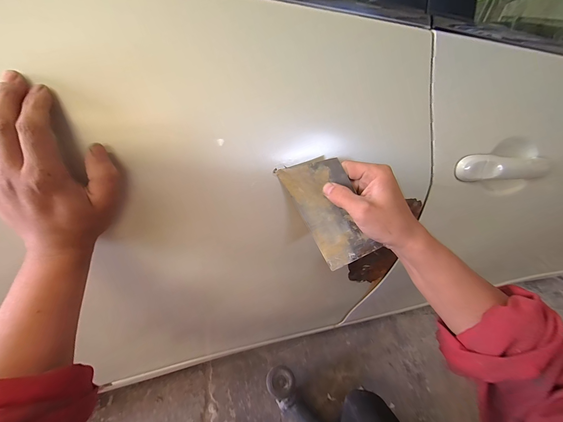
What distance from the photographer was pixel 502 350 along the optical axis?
24.4 centimetres

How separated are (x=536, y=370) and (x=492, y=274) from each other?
6.324 ft

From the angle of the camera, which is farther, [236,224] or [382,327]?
[382,327]

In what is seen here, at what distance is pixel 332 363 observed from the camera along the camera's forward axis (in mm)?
924

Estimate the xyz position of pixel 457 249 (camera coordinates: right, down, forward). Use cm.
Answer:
(132.1, 28.8, 182.4)

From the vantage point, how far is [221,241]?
868 mm

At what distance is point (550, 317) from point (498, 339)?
62 millimetres

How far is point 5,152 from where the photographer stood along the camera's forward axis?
0.667 feet

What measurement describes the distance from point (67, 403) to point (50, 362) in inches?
1.58

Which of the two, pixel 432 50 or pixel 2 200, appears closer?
pixel 2 200

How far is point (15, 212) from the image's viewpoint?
0.221 metres

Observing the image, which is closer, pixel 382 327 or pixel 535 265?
pixel 382 327

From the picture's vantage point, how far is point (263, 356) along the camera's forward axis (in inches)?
36.42

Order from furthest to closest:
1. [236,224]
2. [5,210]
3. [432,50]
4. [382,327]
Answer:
[382,327]
[236,224]
[432,50]
[5,210]

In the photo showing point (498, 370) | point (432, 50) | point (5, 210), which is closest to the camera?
point (5, 210)

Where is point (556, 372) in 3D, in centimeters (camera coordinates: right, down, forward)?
(27.1, 15.9, 23.9)

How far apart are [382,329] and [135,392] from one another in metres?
0.956

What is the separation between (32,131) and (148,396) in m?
0.949

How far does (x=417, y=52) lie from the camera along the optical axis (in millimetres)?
332

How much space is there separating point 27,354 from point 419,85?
52.2 centimetres

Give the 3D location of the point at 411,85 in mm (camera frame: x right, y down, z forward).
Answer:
(193, -188, 361)

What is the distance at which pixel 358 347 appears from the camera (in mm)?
978

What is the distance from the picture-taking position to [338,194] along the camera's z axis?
28.0 centimetres
